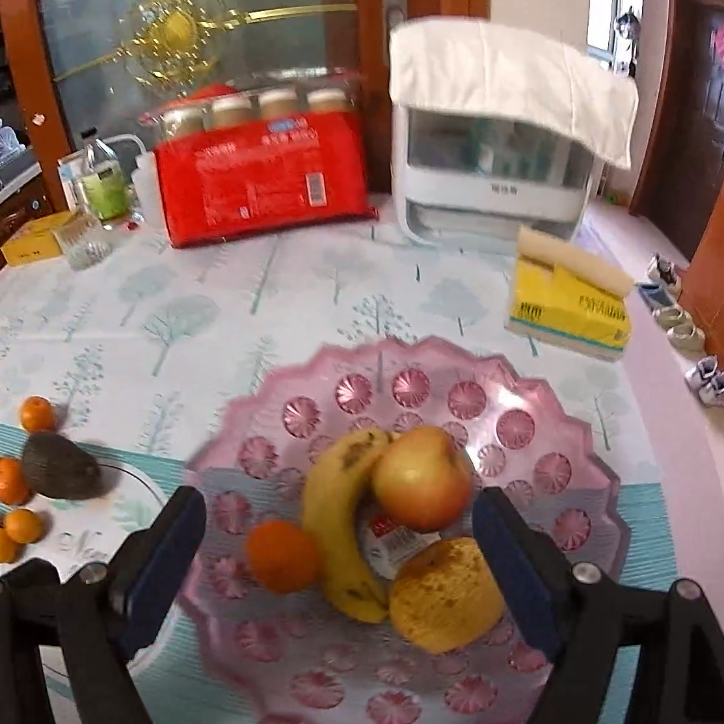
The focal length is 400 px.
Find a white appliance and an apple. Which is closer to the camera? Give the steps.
White appliance: pixel (500, 196), depth ≈ 40.4 cm
Apple: pixel (422, 479), depth ≈ 22.7 cm
Compare the depths: 22.7 < 40.4
Closer: apple
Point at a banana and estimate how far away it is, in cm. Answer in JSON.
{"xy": [337, 521], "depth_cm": 23.9}
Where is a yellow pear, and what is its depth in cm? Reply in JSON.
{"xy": [445, 596], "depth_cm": 18.1}
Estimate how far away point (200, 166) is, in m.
0.452
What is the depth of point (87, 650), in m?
0.047
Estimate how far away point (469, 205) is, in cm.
42.2
